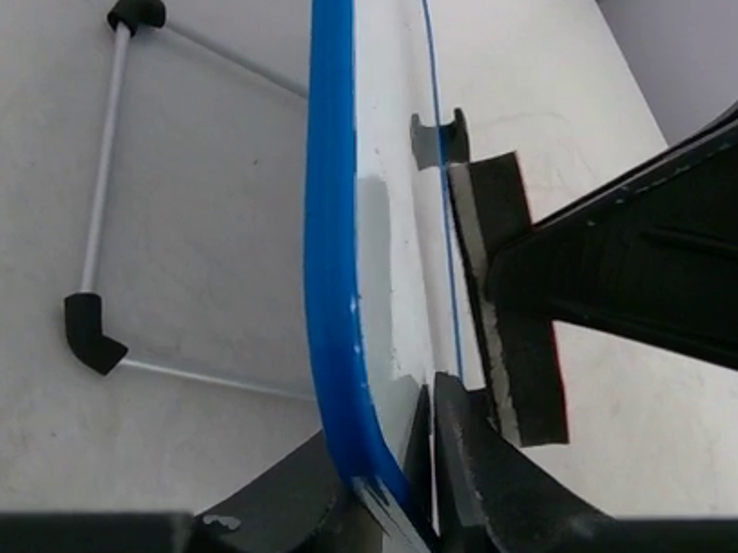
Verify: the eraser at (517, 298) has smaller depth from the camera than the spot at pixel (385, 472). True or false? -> false
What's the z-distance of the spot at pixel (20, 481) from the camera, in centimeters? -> I'd say 19.5 cm.
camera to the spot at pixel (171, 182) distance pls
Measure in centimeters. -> Maybe 27.5 cm.
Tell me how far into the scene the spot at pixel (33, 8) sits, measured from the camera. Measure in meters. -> The depth is 0.272 m.
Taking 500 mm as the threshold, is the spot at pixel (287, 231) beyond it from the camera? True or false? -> false
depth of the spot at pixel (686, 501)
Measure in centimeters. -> 40.8 cm or so.
